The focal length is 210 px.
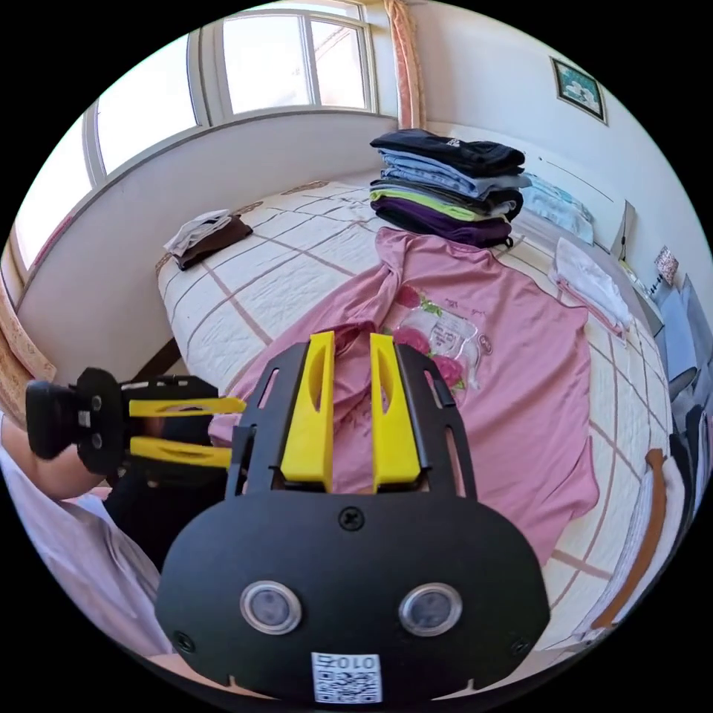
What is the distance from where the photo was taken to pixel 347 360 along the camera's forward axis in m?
0.255

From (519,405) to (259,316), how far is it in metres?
0.410

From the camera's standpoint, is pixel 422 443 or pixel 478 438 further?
pixel 478 438

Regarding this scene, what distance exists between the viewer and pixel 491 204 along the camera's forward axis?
12.72 inches

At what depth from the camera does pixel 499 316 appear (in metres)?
0.298

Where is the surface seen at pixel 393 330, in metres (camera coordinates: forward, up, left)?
(0.282, 0.047, -0.049)

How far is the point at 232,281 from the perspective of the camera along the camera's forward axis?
0.401 meters

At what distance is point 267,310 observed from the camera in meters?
0.331

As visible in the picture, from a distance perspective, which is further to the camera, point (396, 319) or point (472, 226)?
point (472, 226)

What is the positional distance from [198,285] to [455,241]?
655mm

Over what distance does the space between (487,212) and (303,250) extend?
0.442m

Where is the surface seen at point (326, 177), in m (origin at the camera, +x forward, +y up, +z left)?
(1.008, 1.194, 0.196)

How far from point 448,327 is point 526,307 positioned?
0.676 feet

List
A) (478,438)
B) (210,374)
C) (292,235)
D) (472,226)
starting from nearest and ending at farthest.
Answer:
(478,438) < (210,374) < (472,226) < (292,235)

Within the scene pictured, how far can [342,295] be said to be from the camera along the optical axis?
1.057 feet

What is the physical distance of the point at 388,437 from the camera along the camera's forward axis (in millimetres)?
71

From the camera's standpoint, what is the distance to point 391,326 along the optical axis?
28.5 centimetres

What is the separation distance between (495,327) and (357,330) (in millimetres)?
218

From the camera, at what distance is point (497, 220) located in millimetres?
410

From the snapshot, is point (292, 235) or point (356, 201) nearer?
point (292, 235)

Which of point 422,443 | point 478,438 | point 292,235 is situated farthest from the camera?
point 292,235

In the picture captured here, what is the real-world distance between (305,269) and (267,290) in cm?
8.9

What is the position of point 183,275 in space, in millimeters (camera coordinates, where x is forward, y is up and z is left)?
(469, 268, 525)
